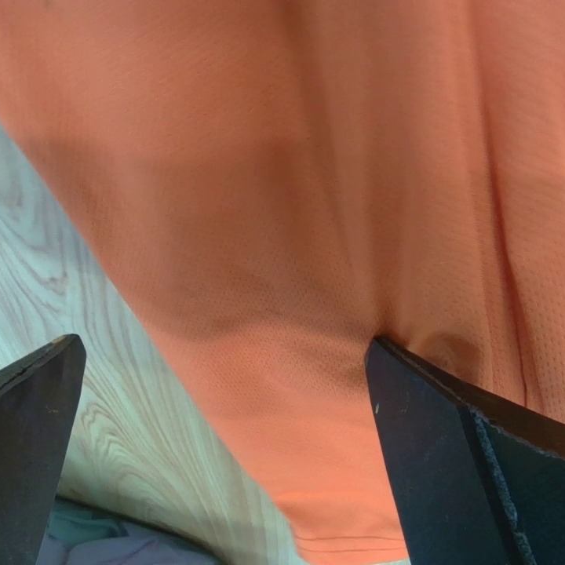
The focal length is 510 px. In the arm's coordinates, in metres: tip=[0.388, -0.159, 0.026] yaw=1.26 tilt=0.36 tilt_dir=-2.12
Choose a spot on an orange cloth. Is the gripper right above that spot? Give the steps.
Orange cloth: pixel (419, 171)
Where the gripper would land: (232, 340)
Gap right in the picture ≈ 0.037 m
Gap up in the picture ≈ 0.063 m
Picture right, in the arm's axes = (cos(yaw), sin(yaw)) = (cos(1.26), sin(1.26)) = (0.306, 0.952)
Picture up, in the arm's axes = (-sin(yaw), cos(yaw)) = (-0.952, 0.306)
Move = gap right · picture right + gap up · picture up = 0.037 · (0.306, 0.952) + 0.063 · (-0.952, 0.306) = (-0.049, 0.055) m
New position = tip + move = (0.388, -0.159) + (-0.049, 0.055) = (0.339, -0.104) m
Length of the move = √((-0.049)² + 0.055²) = 0.074 m
Lined up (within 0.02 m)? 0.074 ≥ 0.02, so no
